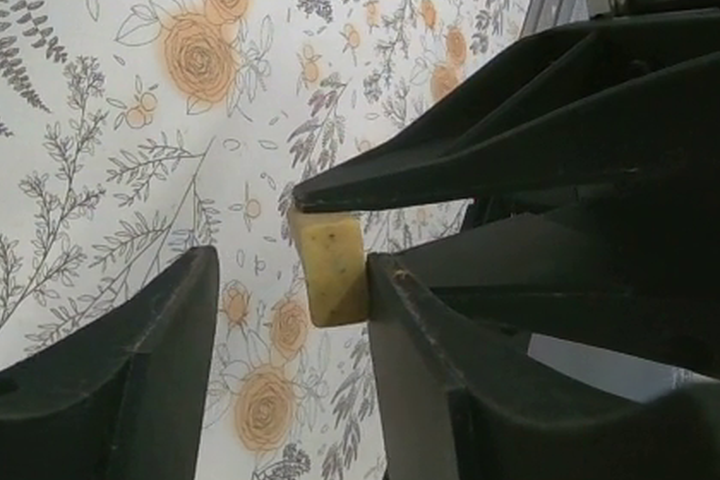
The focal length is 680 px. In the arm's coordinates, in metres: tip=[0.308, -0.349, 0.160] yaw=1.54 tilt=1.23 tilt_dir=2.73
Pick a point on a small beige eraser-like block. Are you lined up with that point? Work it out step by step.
Small beige eraser-like block: pixel (326, 237)
Where the gripper would land if lowered vertically: (288, 264)
Offset right in the image: about -0.003 m
Offset up in the image: about 0.004 m
Image right, in the arm's axes = (cos(yaw), sin(yaw)) = (cos(1.54), sin(1.54)) = (0.031, 1.000)
Image up, in the arm's axes = (-sin(yaw), cos(yaw)) = (-1.000, 0.031)
Move = offset right * image right + offset up * image up = -0.003 * (0.031, 1.000) + 0.004 * (-1.000, 0.031) = (-0.004, -0.003) m
Target = tip + move = (0.308, -0.349) + (-0.004, -0.003) = (0.304, -0.352) m
Length of the move = sqrt((-0.004)^2 + (-0.003)^2) = 0.005 m
Lined up (within 0.02 m)? 0.005 < 0.02, so yes
